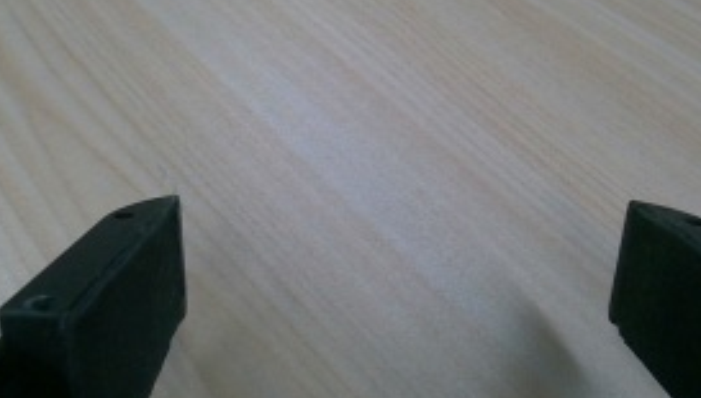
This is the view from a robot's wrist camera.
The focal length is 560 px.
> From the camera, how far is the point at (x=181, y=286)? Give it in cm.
9.7
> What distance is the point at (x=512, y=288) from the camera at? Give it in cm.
11.9
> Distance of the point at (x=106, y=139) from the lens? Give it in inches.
5.1
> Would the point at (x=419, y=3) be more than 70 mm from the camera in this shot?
yes
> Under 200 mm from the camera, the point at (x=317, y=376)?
yes
